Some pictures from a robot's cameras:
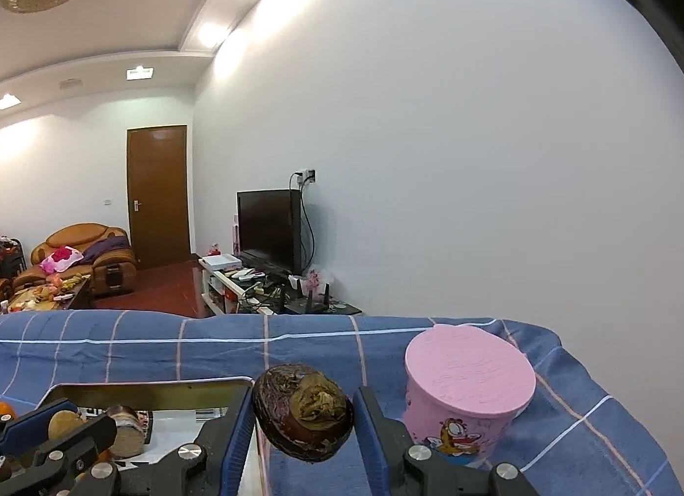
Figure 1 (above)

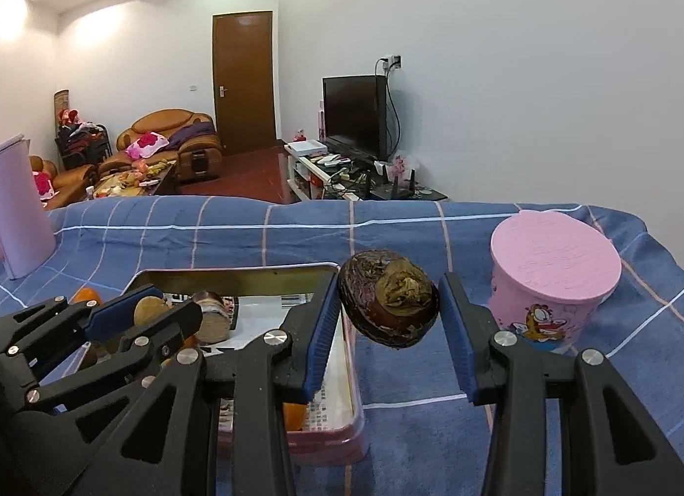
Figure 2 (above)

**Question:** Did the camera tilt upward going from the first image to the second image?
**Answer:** no

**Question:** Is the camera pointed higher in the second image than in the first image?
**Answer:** no

